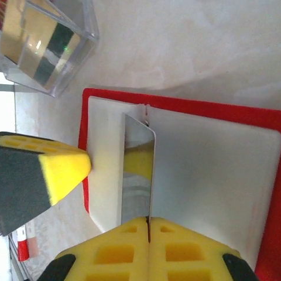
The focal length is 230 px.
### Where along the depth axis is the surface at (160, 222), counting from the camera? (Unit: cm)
Looks like 8.3 cm.

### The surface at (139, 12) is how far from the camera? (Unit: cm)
Estimated at 13.0 cm.

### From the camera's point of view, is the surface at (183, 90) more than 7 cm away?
yes

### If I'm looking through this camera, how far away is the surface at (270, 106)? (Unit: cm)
It's roughly 7.9 cm from the lens.

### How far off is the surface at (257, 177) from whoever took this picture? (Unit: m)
About 0.079 m from the camera.

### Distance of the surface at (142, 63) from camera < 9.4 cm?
no

